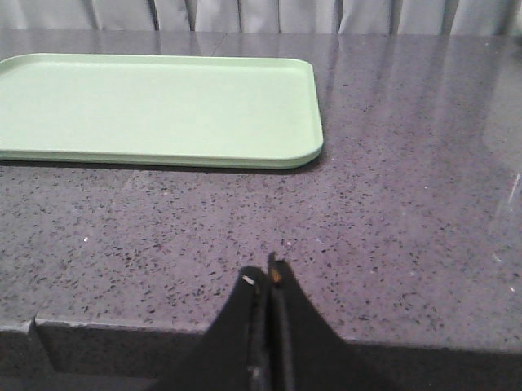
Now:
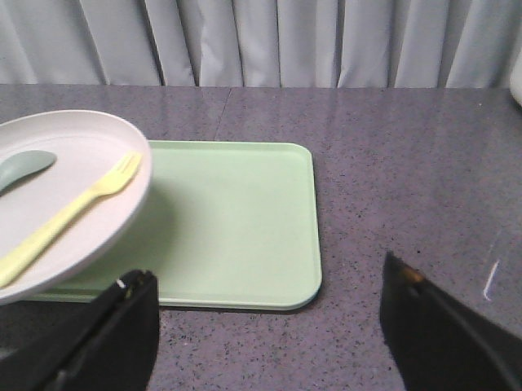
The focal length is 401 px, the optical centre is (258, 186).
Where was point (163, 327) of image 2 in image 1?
[140, 182]
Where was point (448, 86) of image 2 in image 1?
[453, 33]
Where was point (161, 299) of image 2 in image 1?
[140, 157]
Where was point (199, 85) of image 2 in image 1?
[194, 29]
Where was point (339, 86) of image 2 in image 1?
[340, 32]
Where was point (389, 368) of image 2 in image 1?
[402, 213]
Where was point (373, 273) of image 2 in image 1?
[380, 147]
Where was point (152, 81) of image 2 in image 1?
[146, 26]
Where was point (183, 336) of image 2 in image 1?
[164, 188]
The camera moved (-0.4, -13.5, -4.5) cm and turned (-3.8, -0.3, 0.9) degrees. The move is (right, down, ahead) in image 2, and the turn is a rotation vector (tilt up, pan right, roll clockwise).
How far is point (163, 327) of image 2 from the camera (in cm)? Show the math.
In image 1: (140, 182)
Lens distortion: small
Corrected for the turn = (140, 182) rotated by (3.8, 0.3, -0.9) degrees = (142, 157)
Disparity in y = 157 - 327 = -170 px
Pixels from centre = 157 - 186 = -29 px
Depth = (focal length * move down - pixels from centre * move ahead) / disparity = (401 * (-13.5) - (-29) * (-4.5)) / (-170) = (-5413.5 - 130.5) / (-170) = -5544 / (-170) = 32.6 cm
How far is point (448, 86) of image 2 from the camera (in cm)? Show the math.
In image 1: (453, 33)
Lens distortion: small
Corrected for the turn = (453, 33) rotated by (3.8, 0.3, -0.9) degrees = (459, -2)
Disparity in y = -2 - 86 = -88 px
Pixels from centre = -2 - 186 = -188 px
Depth = (focal length * move down - pixels from centre * move ahead) / disparity = (401 * (-13.5) - (-188) * (-4.5)) / (-88) = (-5413.5 - 846) / (-88) = -6259.5 / (-88) = 71.1 cm
